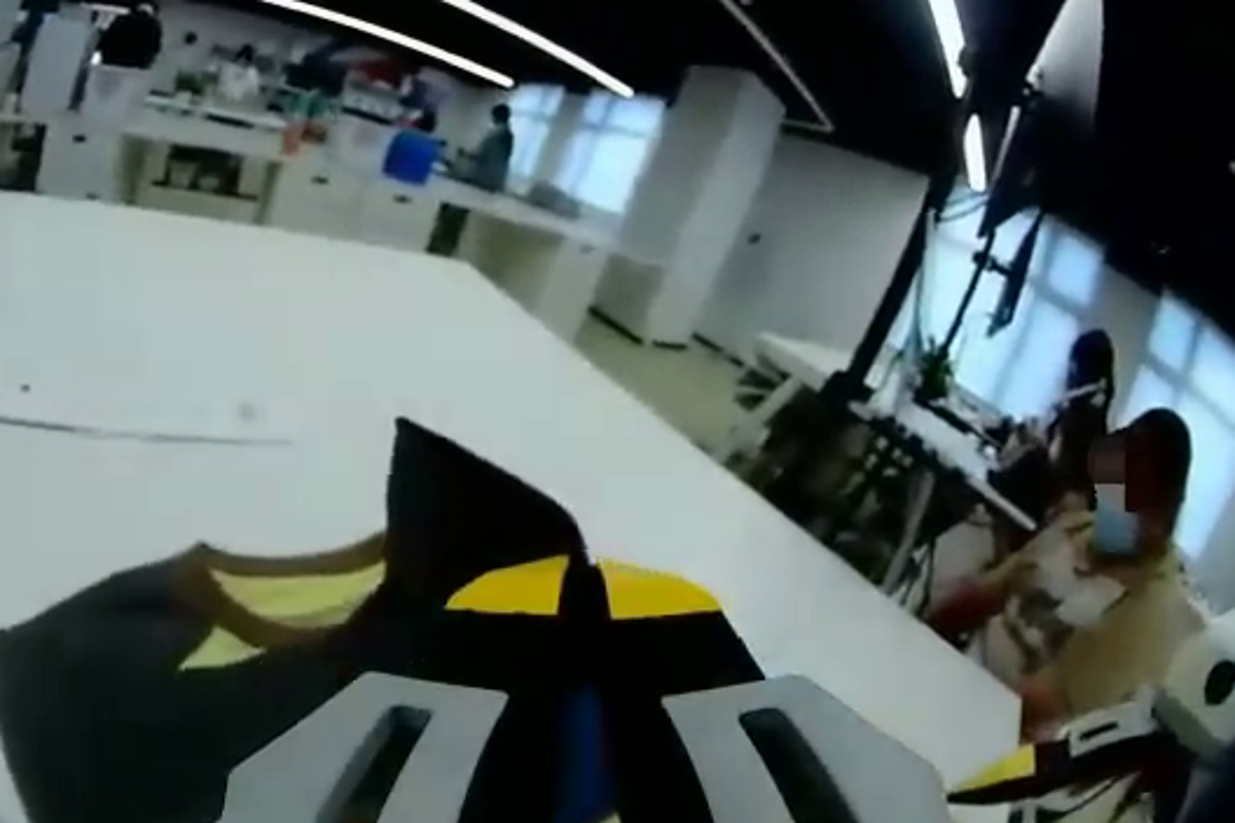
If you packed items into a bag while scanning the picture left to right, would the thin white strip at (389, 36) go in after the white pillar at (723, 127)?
no

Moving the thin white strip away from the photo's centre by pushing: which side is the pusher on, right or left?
right

